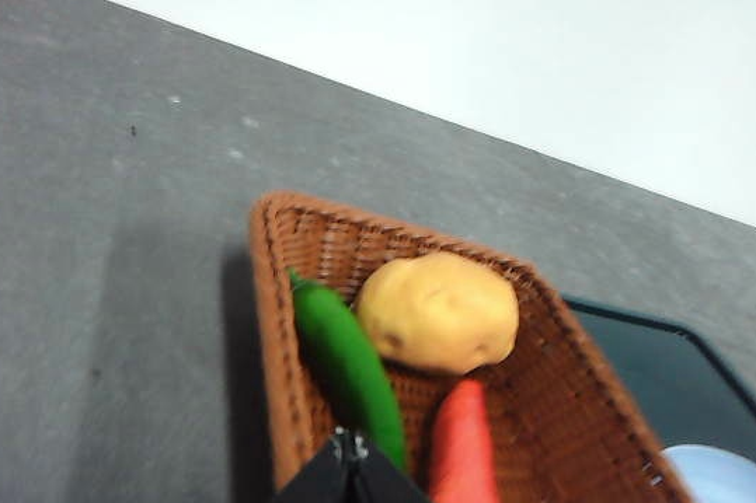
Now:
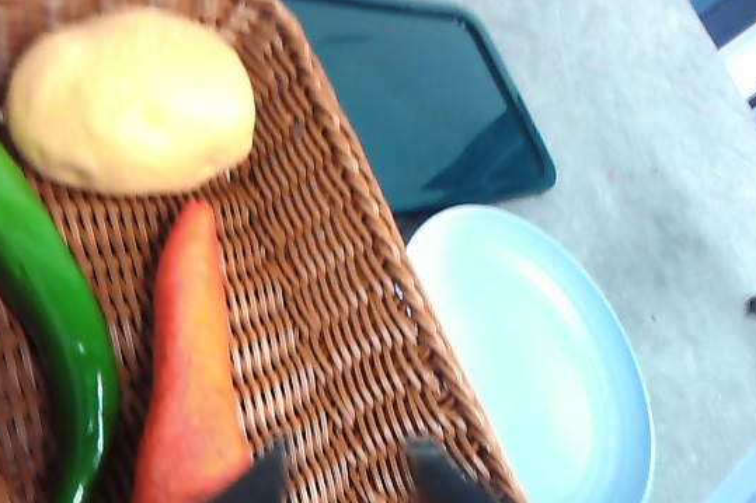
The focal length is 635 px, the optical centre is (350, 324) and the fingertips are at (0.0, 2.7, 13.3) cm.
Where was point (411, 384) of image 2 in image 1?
out of view
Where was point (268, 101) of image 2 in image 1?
[525, 332]
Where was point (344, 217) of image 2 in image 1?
[590, 404]
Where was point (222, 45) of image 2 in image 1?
[498, 280]
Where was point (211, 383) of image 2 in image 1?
[477, 478]
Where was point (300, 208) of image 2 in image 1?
[550, 401]
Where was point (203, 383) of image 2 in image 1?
[472, 476]
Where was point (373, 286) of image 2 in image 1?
[621, 457]
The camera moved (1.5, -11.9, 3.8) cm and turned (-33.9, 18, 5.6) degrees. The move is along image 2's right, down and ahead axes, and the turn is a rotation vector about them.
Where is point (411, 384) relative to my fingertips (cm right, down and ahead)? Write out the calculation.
In image 1: out of view, so can't triangulate
Depth ≈ 27.2 cm
Right of the camera = (x - centre x) · depth / focal length = (411 - 350) · 27.2 / 635 = 2.6 cm
Down from the camera = (y - centre y) · depth / focal length = (384 - 324) · 27.2 / 635 = 2.6 cm
From the fingertips = (right, down, depth) - fingertips = (2.6, 2.6, 27.2) - (0.0, 2.7, 13.3) = (2.6, -0.1, 13.9) cm
Between the fingers? no
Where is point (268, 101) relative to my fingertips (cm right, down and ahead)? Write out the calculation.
In image 1: (525, 332)
Lens distortion: small
With the camera's turn undone = (525, 332) rotated by (33.9, -18, -5.6) degrees = (308, -97)
Parallax in y = -97 - 101 = -198 px
Pixels from centre = -97 - 324 = -421 px
Depth = (focal length · move down - pixels from centre · move ahead) / parallax = (635 · (-11.9) - (-421) · 3.8) / (-198) = (-7556.5 - (-1599.8)) / (-198) = -5956.7 / (-198) = 30.1 cm
Right of the camera = (x - centre x) · depth / focal length = (268 - 350) · 30.1 / 635 = -3.9 cm
Down from the camera = (y - centre y) · depth / focal length = (101 - 324) · 30.1 / 635 = -10.6 cm
From the fingertips = (right, down, depth) - fingertips = (-3.9, -10.6, 30.1) - (0.0, 2.7, 13.3) = (-3.9, -13.3, 16.8) cm
Between the fingers? no
